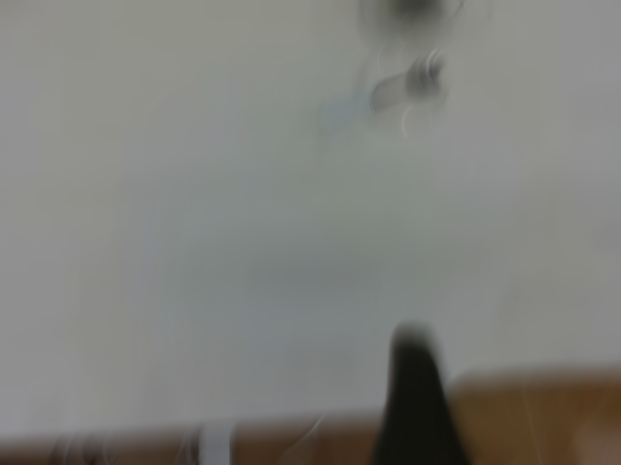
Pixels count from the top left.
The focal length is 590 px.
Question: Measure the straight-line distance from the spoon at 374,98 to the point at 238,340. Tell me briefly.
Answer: Straight line: 26.5 cm.

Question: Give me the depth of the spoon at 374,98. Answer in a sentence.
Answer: It's about 57.3 cm away.

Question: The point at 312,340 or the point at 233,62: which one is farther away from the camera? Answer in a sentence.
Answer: The point at 233,62 is further away.

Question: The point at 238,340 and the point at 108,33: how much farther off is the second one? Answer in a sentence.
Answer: I'd say 14.0 cm.

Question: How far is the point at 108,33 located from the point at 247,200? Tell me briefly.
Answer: About 24.8 cm.

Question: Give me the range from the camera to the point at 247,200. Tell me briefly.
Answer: About 53.1 cm.

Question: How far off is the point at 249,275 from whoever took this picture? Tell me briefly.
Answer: Looks like 50.0 cm.

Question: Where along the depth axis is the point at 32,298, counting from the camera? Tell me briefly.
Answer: Roughly 49.4 cm.

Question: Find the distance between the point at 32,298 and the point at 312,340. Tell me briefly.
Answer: Approximately 23.4 cm.

